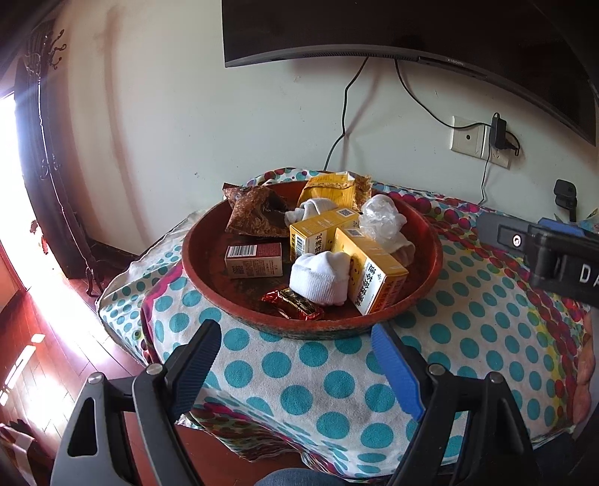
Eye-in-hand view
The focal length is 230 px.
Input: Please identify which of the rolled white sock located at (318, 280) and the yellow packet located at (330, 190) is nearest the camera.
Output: the rolled white sock
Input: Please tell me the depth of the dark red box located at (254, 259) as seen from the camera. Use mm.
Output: roughly 247 mm
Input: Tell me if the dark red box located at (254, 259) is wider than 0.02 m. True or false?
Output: true
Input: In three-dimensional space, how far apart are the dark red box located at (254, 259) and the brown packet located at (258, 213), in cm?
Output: roughly 6.9 cm
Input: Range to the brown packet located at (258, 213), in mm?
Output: roughly 284 mm
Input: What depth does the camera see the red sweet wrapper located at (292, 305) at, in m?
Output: roughly 0.204 m
